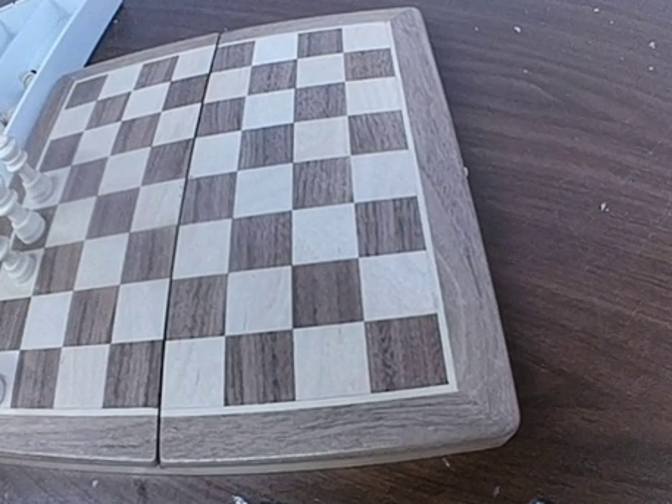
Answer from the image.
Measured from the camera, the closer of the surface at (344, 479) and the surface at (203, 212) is the surface at (344, 479).
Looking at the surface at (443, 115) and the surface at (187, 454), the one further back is the surface at (443, 115).
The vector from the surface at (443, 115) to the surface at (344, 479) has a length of 19.0 centimetres.
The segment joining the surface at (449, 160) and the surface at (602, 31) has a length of 21.7 centimetres.
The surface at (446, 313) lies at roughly 19.8 centimetres from the camera.
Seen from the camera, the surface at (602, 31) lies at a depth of 32.8 centimetres.
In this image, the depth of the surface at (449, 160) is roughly 24.1 centimetres.
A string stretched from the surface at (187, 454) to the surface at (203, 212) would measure 11.8 centimetres.
